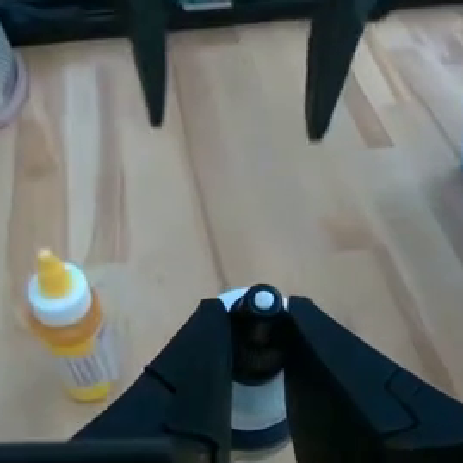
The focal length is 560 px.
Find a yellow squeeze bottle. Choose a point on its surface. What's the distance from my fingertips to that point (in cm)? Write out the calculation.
Where the fingertips would meet: at (267, 331), depth ≈ 10.9 cm
Yellow squeeze bottle: at (66, 322), depth ≈ 25.8 cm
Ahead = object depth − fingertip depth = 25.8 − 10.9 = 14.9 cm
Right of the fingertips ≈ -7.8 cm
Down from the fingertips ≈ 2.2 cm
Straight-line distance = √(ahead² + right² + down²) = √(14.9² + (-7.8)² + 2.2²) = 17.0 cm
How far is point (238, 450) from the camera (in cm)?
11.7
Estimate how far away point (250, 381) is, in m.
0.11
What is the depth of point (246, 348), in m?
0.10
